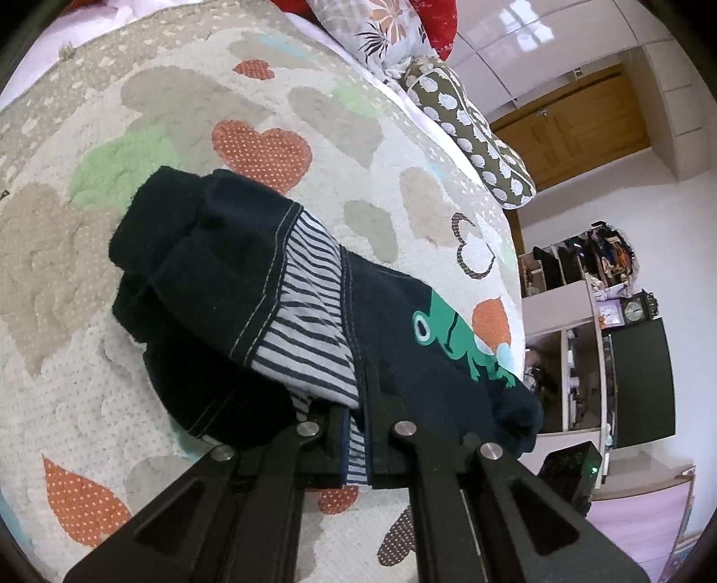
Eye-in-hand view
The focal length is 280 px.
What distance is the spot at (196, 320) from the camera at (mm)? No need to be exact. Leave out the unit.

91

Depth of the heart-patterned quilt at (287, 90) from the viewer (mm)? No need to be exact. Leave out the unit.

223

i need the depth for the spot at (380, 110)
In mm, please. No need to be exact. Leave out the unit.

333

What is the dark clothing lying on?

It is lying on a bedspread with a heart pattern.

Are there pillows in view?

Yes, there are.

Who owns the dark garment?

Can't tell from the photo.

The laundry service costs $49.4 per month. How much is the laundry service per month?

The laundry service costs $49.4 per month.

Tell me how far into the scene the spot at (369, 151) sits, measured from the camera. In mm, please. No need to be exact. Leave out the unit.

282

